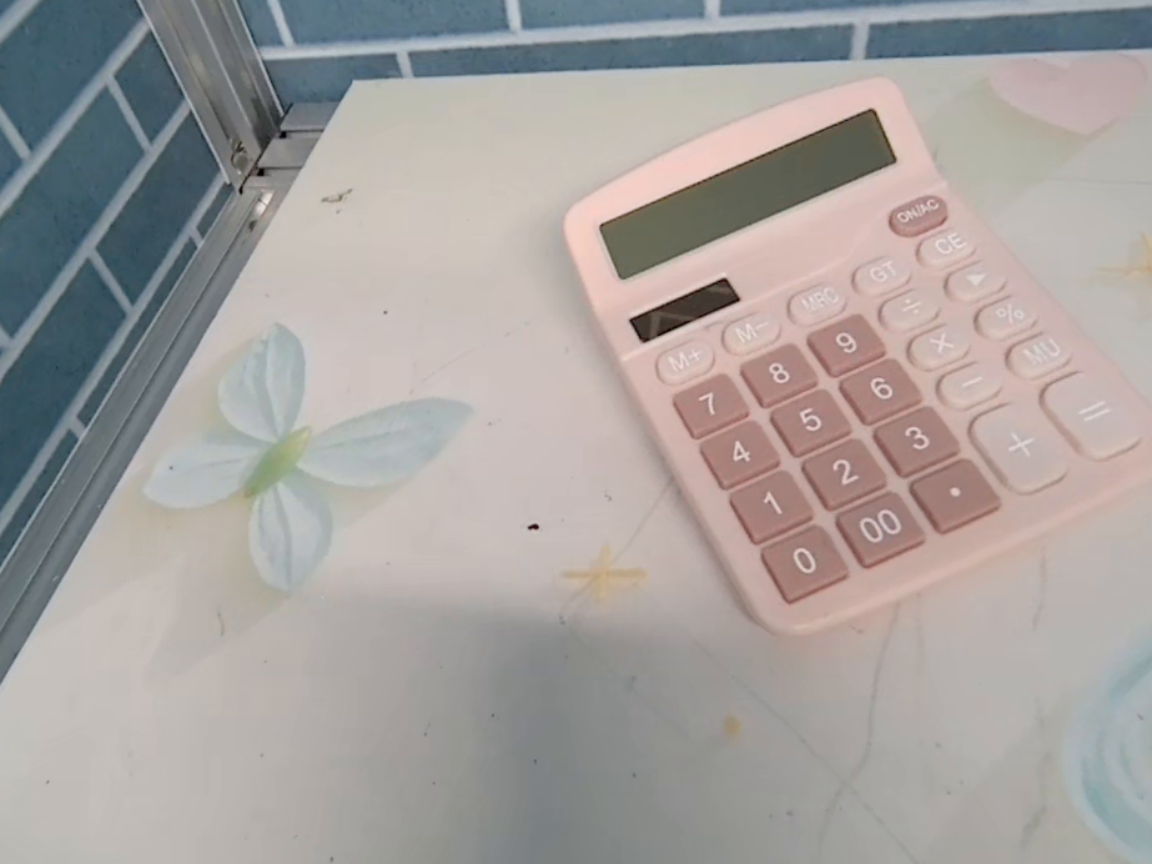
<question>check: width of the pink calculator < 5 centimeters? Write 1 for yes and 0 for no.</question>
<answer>0</answer>
